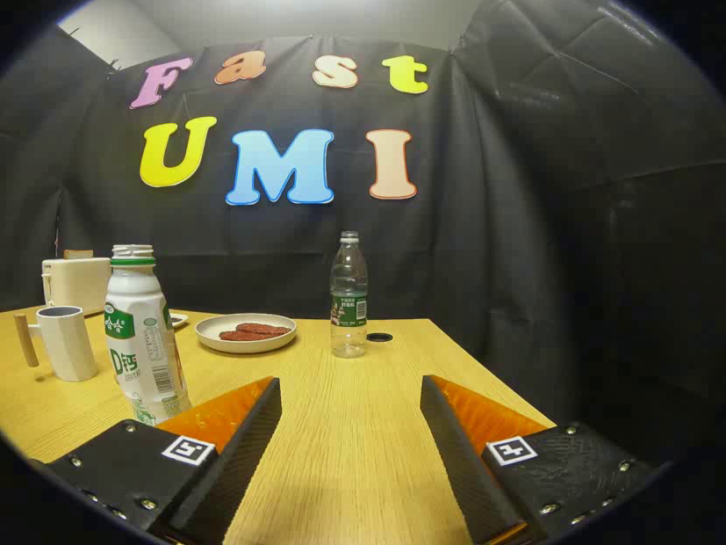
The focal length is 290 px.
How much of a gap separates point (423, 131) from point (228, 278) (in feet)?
3.057

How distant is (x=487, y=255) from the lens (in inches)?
33.83

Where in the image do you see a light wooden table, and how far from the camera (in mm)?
(350, 459), 190 mm

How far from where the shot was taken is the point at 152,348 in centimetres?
16.5

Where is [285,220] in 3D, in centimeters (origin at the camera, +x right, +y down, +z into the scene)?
(-25.3, -19.6, 90.8)

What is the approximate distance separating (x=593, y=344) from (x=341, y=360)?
58.2cm

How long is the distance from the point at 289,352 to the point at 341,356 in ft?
0.297

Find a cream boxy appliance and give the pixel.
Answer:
(76, 283)

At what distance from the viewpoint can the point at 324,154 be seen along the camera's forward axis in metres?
0.916

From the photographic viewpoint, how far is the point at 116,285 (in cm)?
15.0

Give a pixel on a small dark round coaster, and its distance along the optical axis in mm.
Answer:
(379, 337), 546 mm

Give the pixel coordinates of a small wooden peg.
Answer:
(25, 341)

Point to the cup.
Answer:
(66, 342)

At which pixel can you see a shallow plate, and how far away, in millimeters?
(246, 334), 475 millimeters

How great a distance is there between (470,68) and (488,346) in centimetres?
122.6

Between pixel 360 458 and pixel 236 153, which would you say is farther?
pixel 236 153

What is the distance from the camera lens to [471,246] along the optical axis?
88.4cm

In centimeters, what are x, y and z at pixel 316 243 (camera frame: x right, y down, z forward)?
(-15.1, -10.9, 92.1)

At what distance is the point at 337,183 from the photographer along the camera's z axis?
3.030 feet

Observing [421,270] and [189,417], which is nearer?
[189,417]

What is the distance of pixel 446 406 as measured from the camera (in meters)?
0.111

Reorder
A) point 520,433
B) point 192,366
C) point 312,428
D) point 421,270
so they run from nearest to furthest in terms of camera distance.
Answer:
point 520,433 < point 312,428 < point 192,366 < point 421,270

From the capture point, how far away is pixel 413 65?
93.9 centimetres
